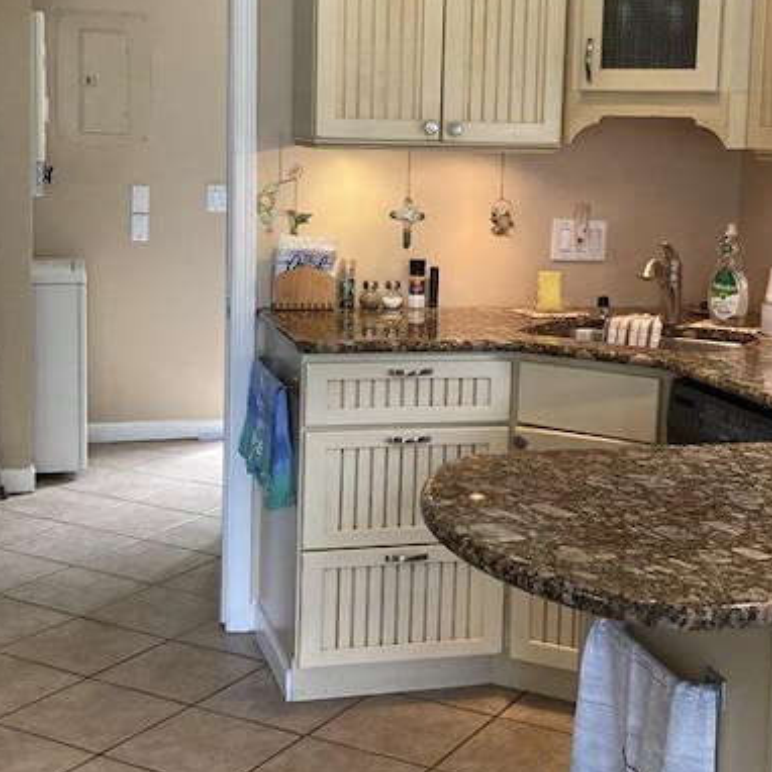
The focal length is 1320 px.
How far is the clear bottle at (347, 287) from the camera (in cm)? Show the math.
Edges: (347, 260), (346, 313)
Physical span ≈ 15.0 cm
Span in pixels = sqrt((347 - 346)^2 + (313 - 260)^2) = 53 px
Distance = focal length * physical span / span in pixels = 1320 * 15.0 / 53 = 373.6 cm
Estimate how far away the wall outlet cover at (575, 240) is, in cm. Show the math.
Edges: (550, 240), (607, 240)
Physical span ≈ 17.3 cm
Span in pixels = 607 - 550 = 57 px
Distance = focal length * physical span / span in pixels = 1320 * 17.3 / 57 = 400.6 cm
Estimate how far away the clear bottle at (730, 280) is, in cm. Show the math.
Edges: (730, 223), (730, 325)
Physical span ≈ 28.7 cm
Span in pixels = 325 - 223 = 102 px
Distance = focal length * physical span / span in pixels = 1320 * 28.7 / 102 = 371.4 cm
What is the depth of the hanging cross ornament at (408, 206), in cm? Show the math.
Edges: (410, 151), (404, 251)
Physical span ≈ 29.5 cm
Span in pixels = sqrt((410 - 404)^2 + (251 - 151)^2) = 100 px
Distance = focal length * physical span / span in pixels = 1320 * 29.5 / 100 = 389.4 cm
